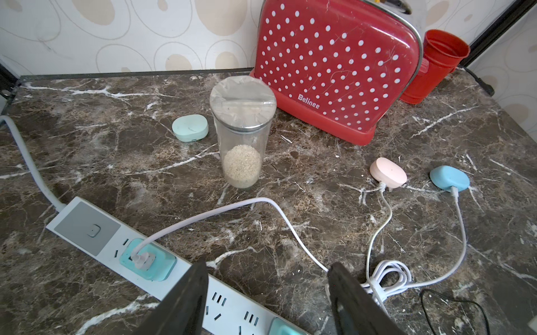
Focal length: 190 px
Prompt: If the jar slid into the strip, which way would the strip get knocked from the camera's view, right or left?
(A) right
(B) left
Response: B

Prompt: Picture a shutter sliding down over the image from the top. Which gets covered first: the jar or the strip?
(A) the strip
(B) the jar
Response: B

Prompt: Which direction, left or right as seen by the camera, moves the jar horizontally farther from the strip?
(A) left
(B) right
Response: B

